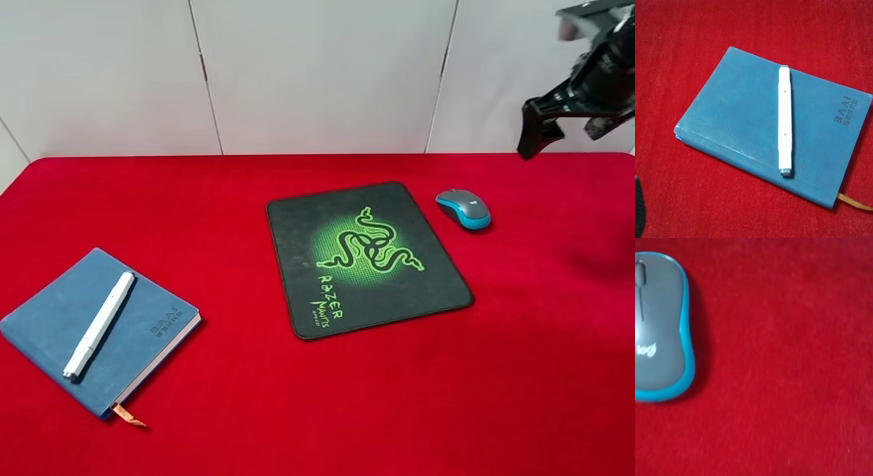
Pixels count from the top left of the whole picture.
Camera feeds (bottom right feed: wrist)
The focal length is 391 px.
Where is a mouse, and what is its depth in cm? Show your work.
Position in the image: (645, 327)
Edges: (639, 252), (651, 401)
Size in pixels = √((651 − 639)² + (401 − 252)²) = 149 px
Real size ≈ 9.4 cm
Distance from the camera = focal length × real size ÷ size in pixels = 391 × 9.4 ÷ 149 = 24.7 cm
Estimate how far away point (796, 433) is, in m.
0.280
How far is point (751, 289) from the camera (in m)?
0.275
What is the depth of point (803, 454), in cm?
28.1
